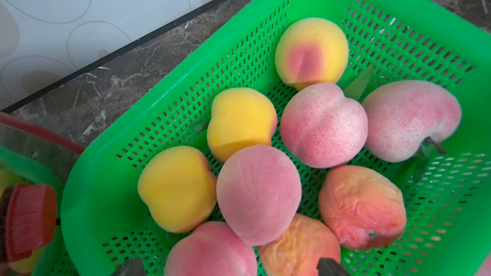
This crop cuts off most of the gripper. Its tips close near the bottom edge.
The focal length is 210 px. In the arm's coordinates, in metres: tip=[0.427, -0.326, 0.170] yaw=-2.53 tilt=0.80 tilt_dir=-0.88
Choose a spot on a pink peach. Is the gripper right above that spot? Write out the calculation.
Pink peach: pixel (211, 274)
Spot straight below the gripper: (237, 248)
Offset right in the image: about -0.020 m
Offset up in the image: about -0.016 m
Image right, in the arm's axes = (cos(yaw), sin(yaw)) = (cos(-2.53), sin(-2.53)) = (-0.819, -0.574)
Image up, in the arm's axes = (-sin(yaw), cos(yaw)) = (0.574, -0.819)
Move = offset right * image right + offset up * image up = -0.020 * (-0.819, -0.574) + (-0.016) * (0.574, -0.819) = (0.007, 0.025) m
Target = tip + move = (0.427, -0.326) + (0.007, 0.025) = (0.434, -0.301) m
Distance to move = sqrt(0.007^2 + 0.025^2) = 0.026 m
Lined up (within 0.02 m)? 0.026 >= 0.02, so no
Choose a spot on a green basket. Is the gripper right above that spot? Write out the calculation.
Green basket: pixel (90, 210)
Spot straight below the gripper: (237, 248)
Offset right in the image: about -0.127 m
Offset up in the image: about 0.029 m
Image right, in the arm's axes = (cos(yaw), sin(yaw)) = (cos(-2.53), sin(-2.53)) = (-0.819, -0.574)
Image up, in the arm's axes = (-sin(yaw), cos(yaw)) = (0.574, -0.819)
Move = offset right * image right + offset up * image up = -0.127 * (-0.819, -0.574) + 0.029 * (0.574, -0.819) = (0.121, 0.049) m
Target = tip + move = (0.427, -0.326) + (0.121, 0.049) = (0.548, -0.277) m
Distance to move = sqrt(0.121^2 + 0.049^2) = 0.131 m
Lined up (within 0.02 m)? 0.131 >= 0.02, so no
